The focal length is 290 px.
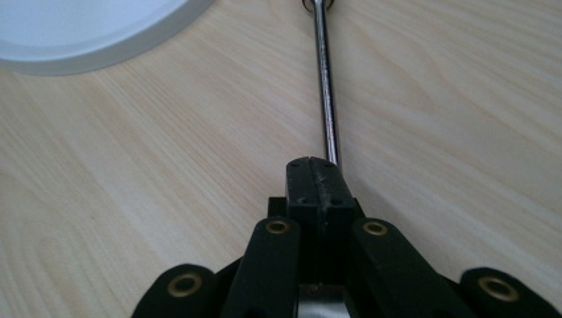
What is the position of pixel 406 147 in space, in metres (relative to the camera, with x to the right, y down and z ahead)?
(0.056, -0.005, 0.127)

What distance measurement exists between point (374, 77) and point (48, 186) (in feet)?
0.565

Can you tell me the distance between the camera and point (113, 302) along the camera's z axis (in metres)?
0.119

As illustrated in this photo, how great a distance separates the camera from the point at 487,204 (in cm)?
11.4

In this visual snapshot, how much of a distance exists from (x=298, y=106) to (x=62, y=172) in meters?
0.124

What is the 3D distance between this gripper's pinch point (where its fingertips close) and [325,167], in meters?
0.023

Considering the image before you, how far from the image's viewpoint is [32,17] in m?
0.178

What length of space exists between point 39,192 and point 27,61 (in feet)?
0.258

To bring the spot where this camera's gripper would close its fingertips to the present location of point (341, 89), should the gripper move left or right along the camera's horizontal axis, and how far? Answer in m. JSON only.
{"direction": "right", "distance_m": 0.021}

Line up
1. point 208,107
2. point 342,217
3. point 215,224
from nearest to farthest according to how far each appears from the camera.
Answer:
point 342,217
point 215,224
point 208,107

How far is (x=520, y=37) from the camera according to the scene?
140 millimetres

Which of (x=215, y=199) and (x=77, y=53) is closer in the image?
(x=215, y=199)

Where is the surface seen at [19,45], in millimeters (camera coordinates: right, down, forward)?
(-154, -67, 169)

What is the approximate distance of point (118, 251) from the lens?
0.416 feet

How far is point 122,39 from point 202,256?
0.127 metres

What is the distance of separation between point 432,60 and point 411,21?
2.7cm

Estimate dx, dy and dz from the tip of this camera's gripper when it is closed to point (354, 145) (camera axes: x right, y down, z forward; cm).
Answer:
(2.5, -1.3, 1.9)

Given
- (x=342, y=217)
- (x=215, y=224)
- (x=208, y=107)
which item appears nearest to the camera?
(x=342, y=217)

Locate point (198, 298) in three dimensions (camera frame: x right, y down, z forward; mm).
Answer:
(-15, 26, 52)

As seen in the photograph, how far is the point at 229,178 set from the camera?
13.3 cm

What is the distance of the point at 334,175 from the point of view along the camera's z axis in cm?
8.6

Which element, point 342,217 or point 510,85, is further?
point 510,85

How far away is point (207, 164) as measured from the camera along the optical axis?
137mm

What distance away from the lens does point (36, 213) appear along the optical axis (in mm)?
139

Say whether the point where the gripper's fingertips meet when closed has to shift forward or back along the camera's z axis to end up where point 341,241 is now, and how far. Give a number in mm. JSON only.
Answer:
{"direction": "back", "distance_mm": 38}

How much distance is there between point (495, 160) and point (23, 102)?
0.247 m

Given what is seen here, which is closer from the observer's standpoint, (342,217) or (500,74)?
(342,217)
